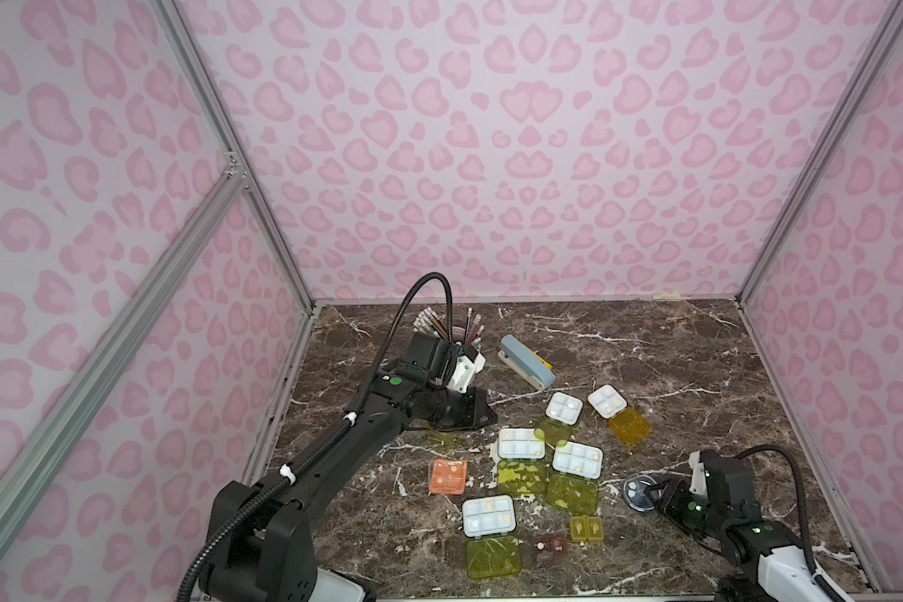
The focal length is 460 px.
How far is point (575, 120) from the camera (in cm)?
91.7
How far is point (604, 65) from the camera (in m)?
0.845
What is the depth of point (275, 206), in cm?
105.5
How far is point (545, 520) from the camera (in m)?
0.866
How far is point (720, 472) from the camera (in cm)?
69.1
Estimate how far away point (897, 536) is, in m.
0.808
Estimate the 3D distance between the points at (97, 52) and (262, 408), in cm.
71.1
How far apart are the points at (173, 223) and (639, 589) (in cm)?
102.5
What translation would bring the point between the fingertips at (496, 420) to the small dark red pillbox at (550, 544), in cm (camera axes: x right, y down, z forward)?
9.9, 23.1, 1.8
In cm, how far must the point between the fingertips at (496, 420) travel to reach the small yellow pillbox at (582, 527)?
25.5
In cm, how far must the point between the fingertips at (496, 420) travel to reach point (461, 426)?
10.6
